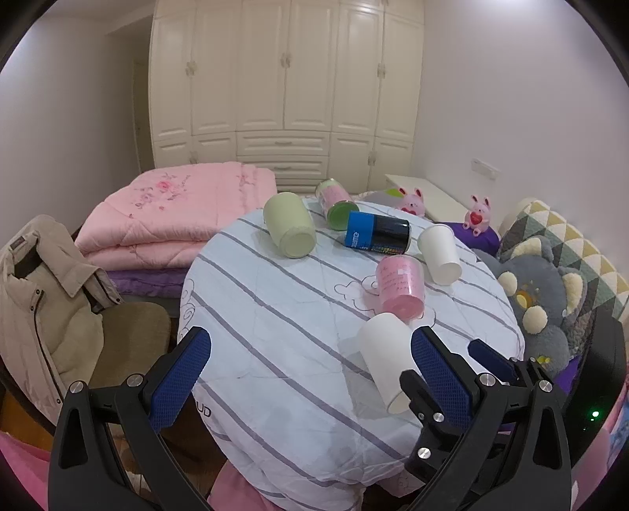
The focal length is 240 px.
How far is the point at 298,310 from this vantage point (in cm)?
29.7

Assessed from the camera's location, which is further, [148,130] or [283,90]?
[148,130]

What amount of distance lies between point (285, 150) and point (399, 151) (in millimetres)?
1033

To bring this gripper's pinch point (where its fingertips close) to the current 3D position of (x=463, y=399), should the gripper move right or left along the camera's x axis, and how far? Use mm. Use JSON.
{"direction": "right", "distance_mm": 52}

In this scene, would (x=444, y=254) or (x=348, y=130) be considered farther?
(x=348, y=130)

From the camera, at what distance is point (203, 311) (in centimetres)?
28.2

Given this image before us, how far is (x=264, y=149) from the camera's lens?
1.862 meters

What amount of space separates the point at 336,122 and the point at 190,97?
4.108 feet

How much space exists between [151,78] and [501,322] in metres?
2.518

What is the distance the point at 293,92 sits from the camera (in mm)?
1600

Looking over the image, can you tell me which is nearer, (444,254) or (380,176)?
(444,254)

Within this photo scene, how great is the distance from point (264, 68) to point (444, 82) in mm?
1407

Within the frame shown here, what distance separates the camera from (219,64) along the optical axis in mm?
1366

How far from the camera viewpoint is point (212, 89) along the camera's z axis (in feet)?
4.885

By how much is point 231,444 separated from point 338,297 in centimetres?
22.7

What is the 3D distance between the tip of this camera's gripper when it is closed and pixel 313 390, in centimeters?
12.1

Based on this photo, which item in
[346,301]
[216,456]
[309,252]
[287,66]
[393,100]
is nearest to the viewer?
[346,301]

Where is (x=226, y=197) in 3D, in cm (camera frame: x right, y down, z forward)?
(-37.5, -27.9, 103.3)

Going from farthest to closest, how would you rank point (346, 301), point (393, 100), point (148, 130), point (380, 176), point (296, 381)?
point (148, 130) > point (380, 176) > point (393, 100) > point (346, 301) > point (296, 381)

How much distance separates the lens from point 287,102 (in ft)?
5.420

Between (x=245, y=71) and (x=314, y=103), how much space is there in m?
0.632

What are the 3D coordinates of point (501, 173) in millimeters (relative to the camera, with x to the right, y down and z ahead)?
(1098, -487, 993)

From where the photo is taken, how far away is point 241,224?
1.527 ft

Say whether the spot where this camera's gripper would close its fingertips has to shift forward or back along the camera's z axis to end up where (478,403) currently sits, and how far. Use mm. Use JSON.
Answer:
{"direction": "back", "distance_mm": 76}

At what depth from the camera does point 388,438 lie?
16.6cm

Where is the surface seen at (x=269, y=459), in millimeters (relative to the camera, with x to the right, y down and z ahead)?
(-35, 178, 157)

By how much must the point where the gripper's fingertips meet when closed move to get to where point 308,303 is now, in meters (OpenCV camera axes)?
(-0.001, 0.023, 0.178)
